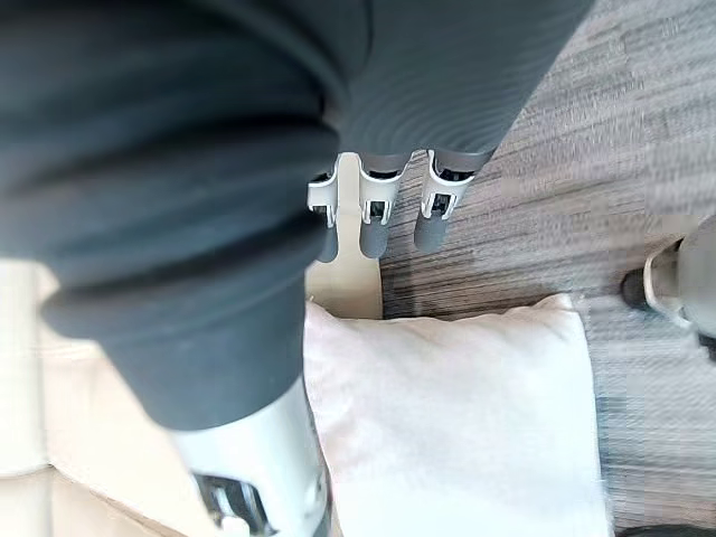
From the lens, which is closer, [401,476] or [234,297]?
[234,297]

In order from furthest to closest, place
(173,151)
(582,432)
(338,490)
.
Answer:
(582,432) → (338,490) → (173,151)

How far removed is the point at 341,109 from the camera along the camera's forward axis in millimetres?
66

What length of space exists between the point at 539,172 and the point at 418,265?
222mm

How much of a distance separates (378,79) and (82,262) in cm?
6.1

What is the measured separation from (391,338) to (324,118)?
0.957 ft

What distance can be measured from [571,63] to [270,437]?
0.612m

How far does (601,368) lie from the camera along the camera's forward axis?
42.7 cm

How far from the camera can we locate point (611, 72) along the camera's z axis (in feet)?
1.430

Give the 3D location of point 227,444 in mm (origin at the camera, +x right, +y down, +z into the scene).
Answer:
(-23, 31, 63)

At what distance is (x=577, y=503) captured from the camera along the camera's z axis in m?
0.364

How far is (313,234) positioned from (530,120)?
1.813ft

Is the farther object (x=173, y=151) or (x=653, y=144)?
(x=653, y=144)

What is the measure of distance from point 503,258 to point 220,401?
51.0 cm

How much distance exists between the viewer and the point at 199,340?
5.7 centimetres

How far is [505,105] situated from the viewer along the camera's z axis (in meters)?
0.077

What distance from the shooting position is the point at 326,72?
0.184 ft

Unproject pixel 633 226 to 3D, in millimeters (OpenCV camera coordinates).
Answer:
(353, -70, 418)

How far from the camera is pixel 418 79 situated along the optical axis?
66 millimetres

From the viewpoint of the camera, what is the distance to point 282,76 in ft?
0.166

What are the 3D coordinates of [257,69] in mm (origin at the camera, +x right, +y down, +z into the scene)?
(-13, -30, 48)

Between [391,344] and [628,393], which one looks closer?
[391,344]

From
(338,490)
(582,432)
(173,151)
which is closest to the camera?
(173,151)
